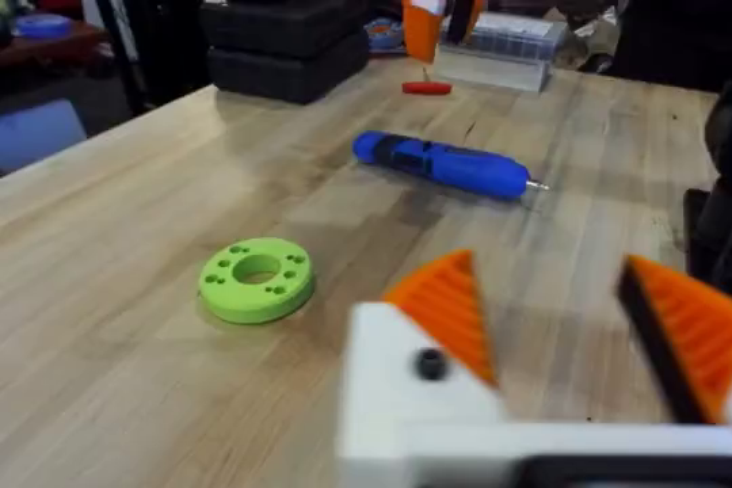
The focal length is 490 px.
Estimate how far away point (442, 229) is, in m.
0.493
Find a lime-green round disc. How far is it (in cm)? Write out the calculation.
Pixel: (258, 275)
Endpoints: (199, 280), (312, 280)
Size in pixels = 312 - 199 = 113 px
Actual size ≈ 8.8 cm
Depth = focal length · actual size / size in pixels = 490 · 8.8 / 113 = 38.2 cm
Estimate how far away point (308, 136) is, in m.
0.647
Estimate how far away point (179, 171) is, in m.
0.559
